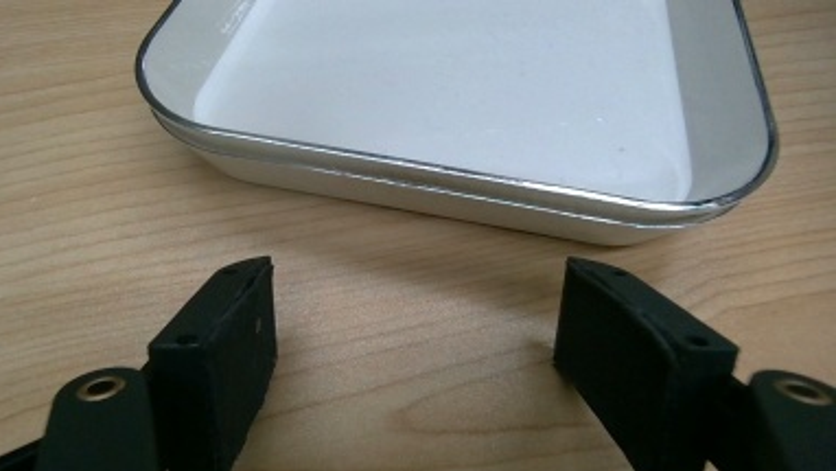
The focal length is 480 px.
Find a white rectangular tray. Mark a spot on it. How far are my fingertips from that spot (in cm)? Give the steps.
Where the fingertips would meet: at (412, 294), depth ≈ 11.4 cm
White rectangular tray: at (456, 99), depth ≈ 14.8 cm
Forward = object depth - fingertip depth = 14.8 - 11.4 = 3.4 cm
Right of the fingertips ≈ 1.7 cm
Down from the fingertips ≈ -5.9 cm
Distance = sqrt(forward^2 + right^2 + down^2) = sqrt(3.4^2 + 1.7^2 + (-5.9)^2) = 7.0 cm
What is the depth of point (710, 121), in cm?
13.3
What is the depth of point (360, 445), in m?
0.10
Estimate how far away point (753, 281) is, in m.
0.12
